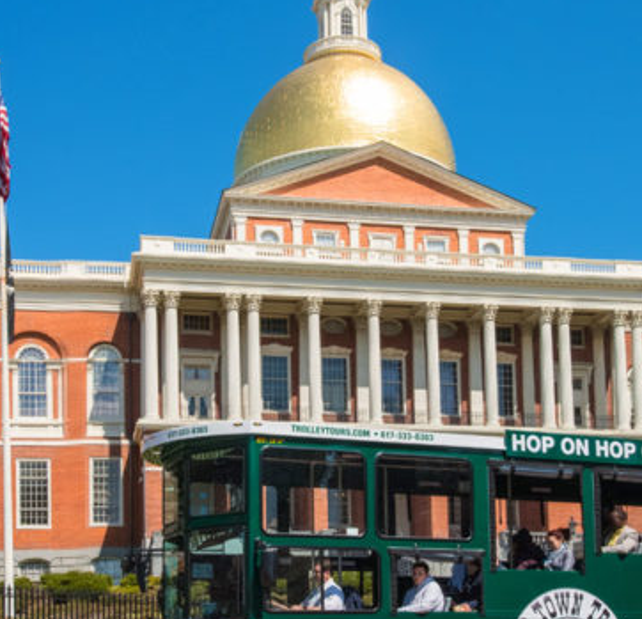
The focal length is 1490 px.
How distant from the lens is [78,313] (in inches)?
2314

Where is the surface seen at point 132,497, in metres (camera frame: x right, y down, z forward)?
(-7.36, 7.33, 57.96)

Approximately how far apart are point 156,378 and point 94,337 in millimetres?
3587

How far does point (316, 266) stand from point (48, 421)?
12.1m

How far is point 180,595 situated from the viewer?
52.6 feet

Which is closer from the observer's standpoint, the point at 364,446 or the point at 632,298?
the point at 364,446

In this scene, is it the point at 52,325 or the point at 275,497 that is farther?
the point at 52,325

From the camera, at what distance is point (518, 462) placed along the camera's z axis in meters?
16.6

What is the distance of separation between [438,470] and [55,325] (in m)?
44.0

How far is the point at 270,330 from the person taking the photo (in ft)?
197

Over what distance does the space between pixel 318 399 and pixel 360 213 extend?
9213 millimetres

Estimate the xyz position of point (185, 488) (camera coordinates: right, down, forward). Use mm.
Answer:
(-1466, 1936, 16072)

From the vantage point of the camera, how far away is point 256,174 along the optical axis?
220 feet

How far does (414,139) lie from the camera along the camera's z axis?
67140 mm

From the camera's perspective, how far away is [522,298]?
6010 centimetres

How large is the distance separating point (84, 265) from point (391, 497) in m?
44.9

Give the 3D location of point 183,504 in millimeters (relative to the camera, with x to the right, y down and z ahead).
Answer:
(-1483, 2104, 16041)

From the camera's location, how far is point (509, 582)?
16.4 metres

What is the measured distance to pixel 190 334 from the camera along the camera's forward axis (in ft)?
195

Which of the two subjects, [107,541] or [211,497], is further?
[107,541]

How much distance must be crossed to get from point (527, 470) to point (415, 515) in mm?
1547
